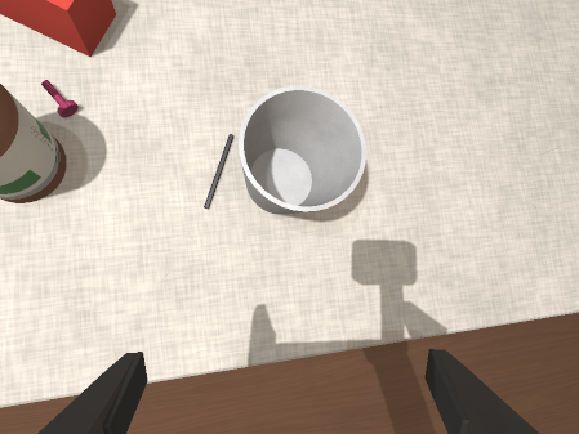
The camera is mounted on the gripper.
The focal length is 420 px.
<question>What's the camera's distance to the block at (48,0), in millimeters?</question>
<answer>269</answer>
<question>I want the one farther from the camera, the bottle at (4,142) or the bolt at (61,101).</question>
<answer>bolt</answer>
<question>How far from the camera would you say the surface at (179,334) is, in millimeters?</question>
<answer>308</answer>
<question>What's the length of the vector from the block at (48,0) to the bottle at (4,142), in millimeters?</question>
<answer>110</answer>
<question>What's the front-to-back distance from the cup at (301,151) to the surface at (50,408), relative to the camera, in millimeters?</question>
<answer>769</answer>
